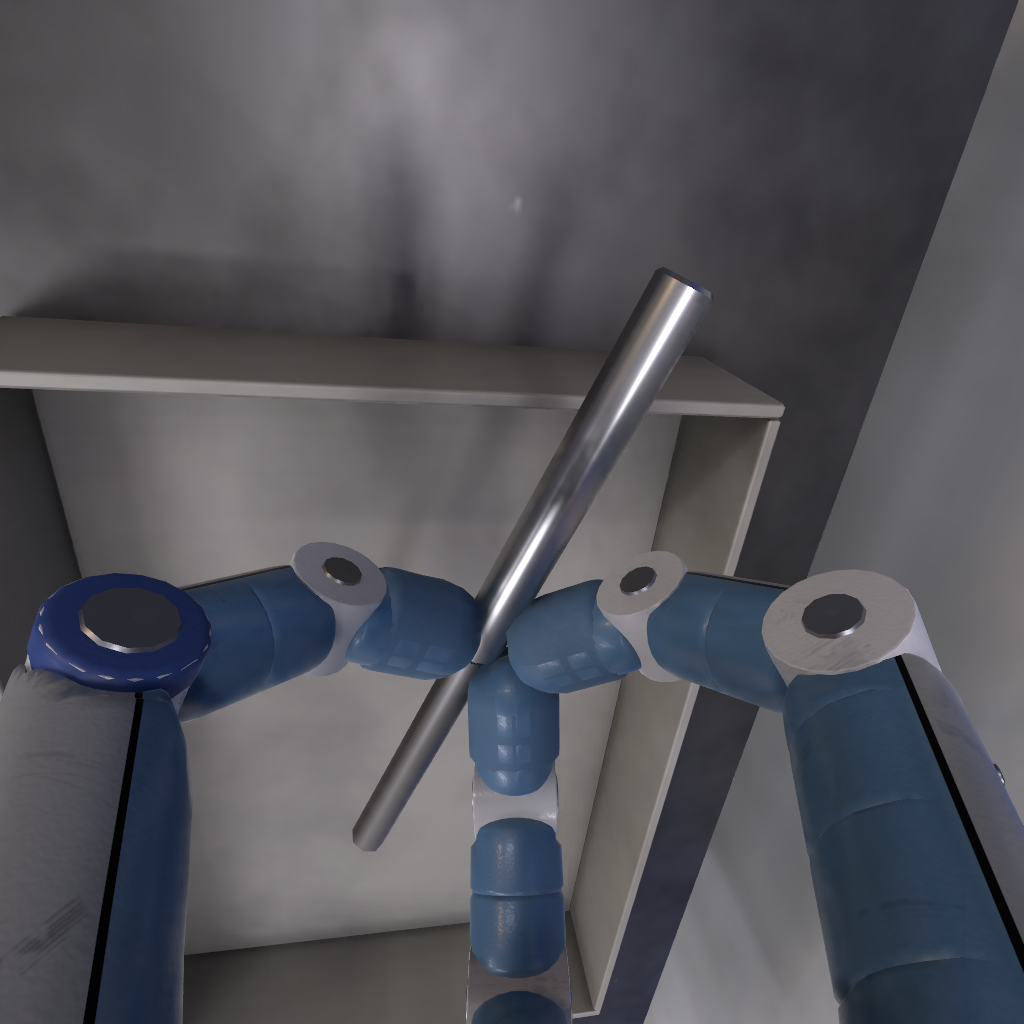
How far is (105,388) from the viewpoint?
129 millimetres

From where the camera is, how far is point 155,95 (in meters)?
0.147

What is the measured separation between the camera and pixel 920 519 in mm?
488

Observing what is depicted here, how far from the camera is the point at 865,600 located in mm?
75

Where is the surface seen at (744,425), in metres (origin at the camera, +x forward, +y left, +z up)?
(0.169, -0.063, 0.024)

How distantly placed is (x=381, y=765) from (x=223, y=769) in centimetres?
6.1

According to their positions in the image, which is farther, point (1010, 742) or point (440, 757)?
point (1010, 742)

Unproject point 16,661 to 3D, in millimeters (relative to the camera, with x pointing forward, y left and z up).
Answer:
(164, 132, -40)

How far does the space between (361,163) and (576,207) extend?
5.9cm

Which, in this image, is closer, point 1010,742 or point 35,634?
point 35,634

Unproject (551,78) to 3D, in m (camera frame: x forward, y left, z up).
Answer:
(0.158, -0.010, 0.111)

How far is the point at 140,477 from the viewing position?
18.5 cm

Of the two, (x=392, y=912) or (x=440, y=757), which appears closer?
(x=440, y=757)

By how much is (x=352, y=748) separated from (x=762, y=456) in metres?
0.192

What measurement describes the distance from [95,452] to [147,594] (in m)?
0.132

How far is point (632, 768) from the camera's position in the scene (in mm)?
246

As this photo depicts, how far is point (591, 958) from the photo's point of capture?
295 millimetres

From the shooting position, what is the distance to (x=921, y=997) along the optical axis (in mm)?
44

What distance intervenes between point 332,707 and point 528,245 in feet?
0.588

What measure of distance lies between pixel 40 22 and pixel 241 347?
0.079 metres

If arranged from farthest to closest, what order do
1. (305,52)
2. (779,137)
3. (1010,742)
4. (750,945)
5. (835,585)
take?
(750,945) > (1010,742) > (779,137) > (305,52) > (835,585)

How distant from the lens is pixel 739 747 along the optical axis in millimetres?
296

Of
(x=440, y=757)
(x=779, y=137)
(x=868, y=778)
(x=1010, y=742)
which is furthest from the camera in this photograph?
(x=1010, y=742)
